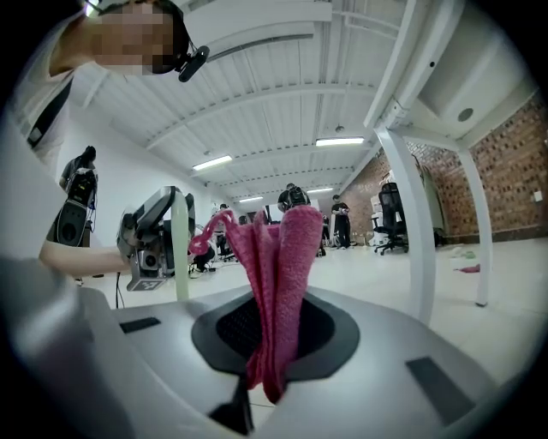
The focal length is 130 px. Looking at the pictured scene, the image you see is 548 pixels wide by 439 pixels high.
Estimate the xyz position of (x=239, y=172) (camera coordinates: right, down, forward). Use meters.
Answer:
(-1.369, -1.671, 4.400)

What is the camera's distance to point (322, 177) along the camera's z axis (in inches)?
202.39

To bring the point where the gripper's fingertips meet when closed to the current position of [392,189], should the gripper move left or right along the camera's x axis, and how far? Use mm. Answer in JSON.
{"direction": "right", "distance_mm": 1868}

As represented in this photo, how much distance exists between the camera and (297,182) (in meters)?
5.530

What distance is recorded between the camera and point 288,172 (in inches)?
186.17

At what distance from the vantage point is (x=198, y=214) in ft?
13.635

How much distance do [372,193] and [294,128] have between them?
9.520ft

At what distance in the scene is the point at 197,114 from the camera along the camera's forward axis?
1878 mm

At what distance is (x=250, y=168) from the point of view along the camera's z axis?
4209 mm

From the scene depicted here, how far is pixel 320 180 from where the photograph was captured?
17.886 feet

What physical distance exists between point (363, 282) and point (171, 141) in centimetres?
439.7

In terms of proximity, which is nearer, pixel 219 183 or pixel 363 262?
pixel 363 262

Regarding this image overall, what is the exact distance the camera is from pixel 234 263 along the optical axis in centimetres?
267.9

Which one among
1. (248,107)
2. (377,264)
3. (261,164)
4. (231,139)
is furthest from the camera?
(261,164)

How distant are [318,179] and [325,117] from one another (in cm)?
318.4

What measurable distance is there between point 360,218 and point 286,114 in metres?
4.116

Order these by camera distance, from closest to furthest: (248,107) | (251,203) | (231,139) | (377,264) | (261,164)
1. (377,264)
2. (248,107)
3. (231,139)
4. (261,164)
5. (251,203)

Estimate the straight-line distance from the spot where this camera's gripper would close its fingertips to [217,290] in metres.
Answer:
1.320

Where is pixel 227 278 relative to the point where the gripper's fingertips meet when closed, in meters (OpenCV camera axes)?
(-0.646, 0.719, 1.433)

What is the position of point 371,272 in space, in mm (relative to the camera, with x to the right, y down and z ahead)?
(972, 550, 1110)

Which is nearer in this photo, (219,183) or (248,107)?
(248,107)

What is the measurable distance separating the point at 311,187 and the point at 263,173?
252.2cm

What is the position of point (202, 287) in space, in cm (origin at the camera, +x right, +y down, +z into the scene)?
(-78.9, 72.2, 115.7)

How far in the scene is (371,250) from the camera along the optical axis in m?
2.353

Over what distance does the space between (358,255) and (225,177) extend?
191.76 inches

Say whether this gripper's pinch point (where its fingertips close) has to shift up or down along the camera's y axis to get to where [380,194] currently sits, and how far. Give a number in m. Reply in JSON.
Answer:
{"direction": "up", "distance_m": 0.458}

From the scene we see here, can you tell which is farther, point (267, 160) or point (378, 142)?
point (267, 160)
